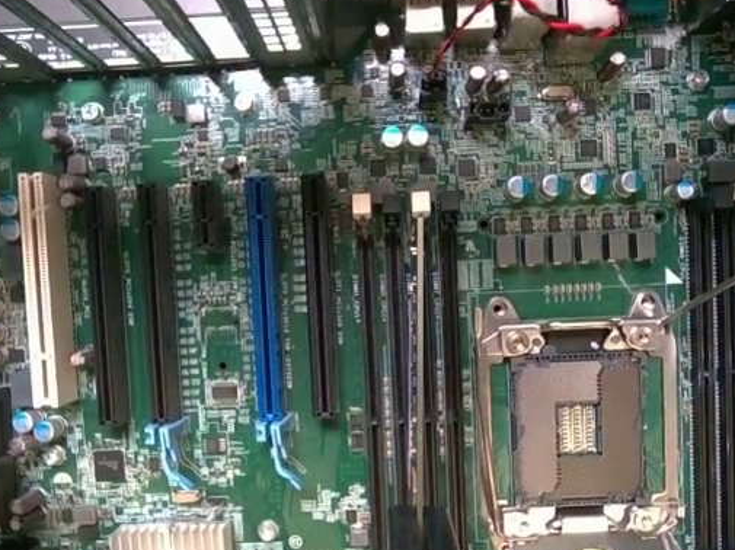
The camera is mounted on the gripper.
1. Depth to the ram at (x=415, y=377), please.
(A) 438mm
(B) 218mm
(B) 218mm
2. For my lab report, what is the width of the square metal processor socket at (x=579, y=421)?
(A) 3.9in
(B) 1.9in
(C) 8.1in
(B) 1.9in
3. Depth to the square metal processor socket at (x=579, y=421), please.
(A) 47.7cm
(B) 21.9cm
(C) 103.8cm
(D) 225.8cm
(B) 21.9cm
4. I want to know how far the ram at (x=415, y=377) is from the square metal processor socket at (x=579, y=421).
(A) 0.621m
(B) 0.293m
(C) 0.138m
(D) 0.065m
(D) 0.065m
